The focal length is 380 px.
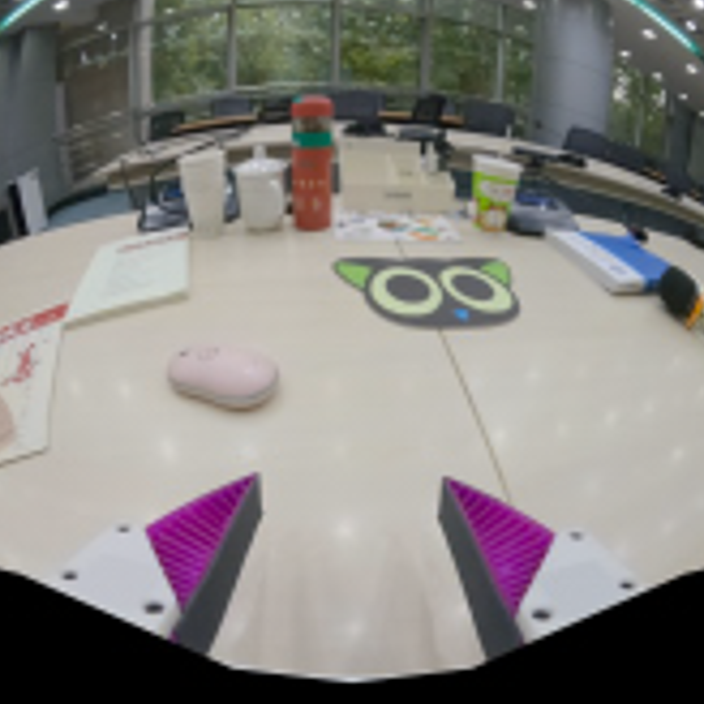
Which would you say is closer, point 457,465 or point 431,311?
point 457,465

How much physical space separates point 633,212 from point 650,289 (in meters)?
2.56

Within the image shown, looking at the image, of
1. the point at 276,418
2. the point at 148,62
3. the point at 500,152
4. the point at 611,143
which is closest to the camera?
the point at 276,418

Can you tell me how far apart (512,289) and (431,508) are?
0.34m

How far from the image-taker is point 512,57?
3964 millimetres

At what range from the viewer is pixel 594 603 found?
59 millimetres

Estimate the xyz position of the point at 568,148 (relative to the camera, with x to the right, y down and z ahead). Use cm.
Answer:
(213.6, -198.8, 281.9)

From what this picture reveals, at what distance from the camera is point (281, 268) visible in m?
0.49

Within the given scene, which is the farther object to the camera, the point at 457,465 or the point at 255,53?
the point at 255,53

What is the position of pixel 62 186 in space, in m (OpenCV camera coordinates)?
(-4.121, -2.306, 3.677)

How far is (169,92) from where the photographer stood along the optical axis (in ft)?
12.17

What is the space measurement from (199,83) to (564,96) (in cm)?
453.8

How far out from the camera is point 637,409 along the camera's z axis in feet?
0.98

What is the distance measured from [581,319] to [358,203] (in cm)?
44.4

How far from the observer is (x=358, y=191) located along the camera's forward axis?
0.65 metres

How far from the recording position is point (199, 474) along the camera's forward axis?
24.8 cm

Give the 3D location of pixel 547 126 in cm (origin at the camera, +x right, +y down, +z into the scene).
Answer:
(220.1, -251.6, 321.9)

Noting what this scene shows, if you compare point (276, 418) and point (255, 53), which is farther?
point (255, 53)

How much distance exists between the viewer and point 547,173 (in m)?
1.64

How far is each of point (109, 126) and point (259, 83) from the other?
2.20 metres

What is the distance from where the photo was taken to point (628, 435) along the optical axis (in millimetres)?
275

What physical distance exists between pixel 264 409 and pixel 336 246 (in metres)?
0.32

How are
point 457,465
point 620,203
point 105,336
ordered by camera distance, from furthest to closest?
point 620,203, point 105,336, point 457,465
